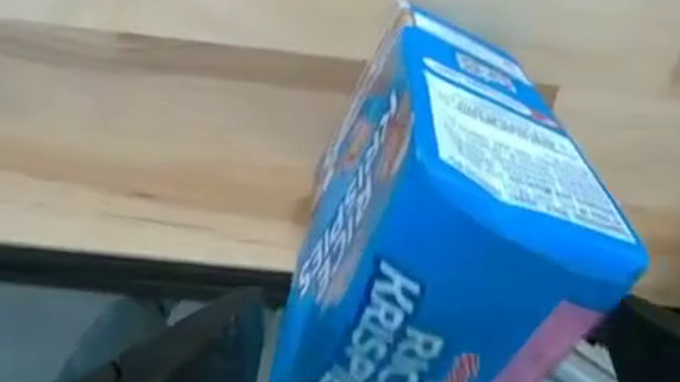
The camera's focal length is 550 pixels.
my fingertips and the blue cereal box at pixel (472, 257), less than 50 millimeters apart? yep
